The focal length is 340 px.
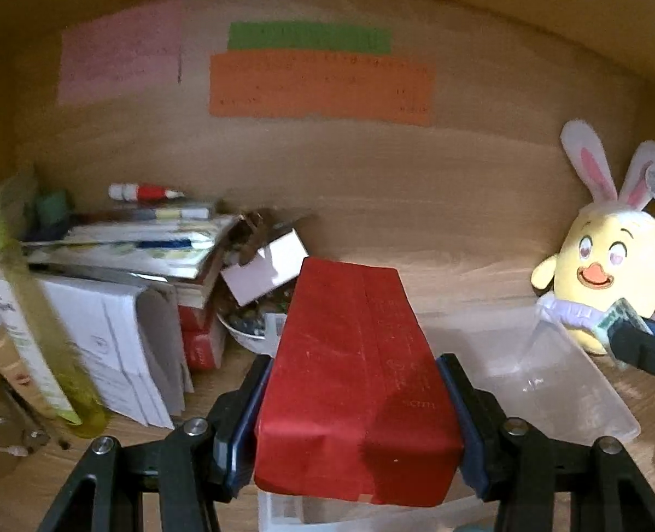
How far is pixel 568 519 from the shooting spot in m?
0.15

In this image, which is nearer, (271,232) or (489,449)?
(489,449)

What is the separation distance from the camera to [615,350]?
125 millimetres

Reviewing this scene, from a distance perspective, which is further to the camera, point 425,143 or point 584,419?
point 425,143

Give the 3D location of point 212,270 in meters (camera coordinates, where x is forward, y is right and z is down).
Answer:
(0.267, -0.095, 0.003)

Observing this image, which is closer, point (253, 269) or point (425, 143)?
point (253, 269)

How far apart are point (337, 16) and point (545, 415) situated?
416 mm

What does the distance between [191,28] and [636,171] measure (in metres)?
0.51

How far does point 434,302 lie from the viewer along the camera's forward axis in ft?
1.31

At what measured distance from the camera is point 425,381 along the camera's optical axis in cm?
9.7

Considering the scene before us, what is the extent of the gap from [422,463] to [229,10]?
0.34m

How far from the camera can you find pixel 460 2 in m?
0.23

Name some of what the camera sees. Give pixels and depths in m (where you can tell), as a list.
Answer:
- clear bin [576, 388]
- yellow-green spray bottle [24, 306]
- long red box [357, 377]: 0.096 m

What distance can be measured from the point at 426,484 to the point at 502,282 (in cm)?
38.5

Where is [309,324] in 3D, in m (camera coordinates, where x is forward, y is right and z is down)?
(0.121, -0.007, 0.021)

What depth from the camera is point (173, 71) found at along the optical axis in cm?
25.0

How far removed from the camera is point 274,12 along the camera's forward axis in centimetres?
23.5

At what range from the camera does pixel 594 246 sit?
11.13 inches
